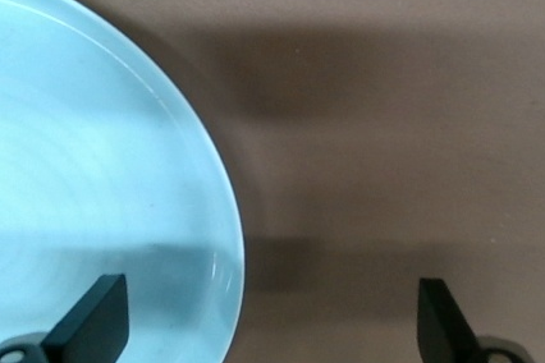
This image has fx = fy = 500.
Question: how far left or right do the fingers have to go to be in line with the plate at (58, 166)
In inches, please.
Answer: 2.8in left

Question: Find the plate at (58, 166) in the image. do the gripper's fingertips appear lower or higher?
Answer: Lower

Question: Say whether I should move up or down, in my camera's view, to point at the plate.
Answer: Up

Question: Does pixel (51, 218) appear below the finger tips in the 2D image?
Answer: No

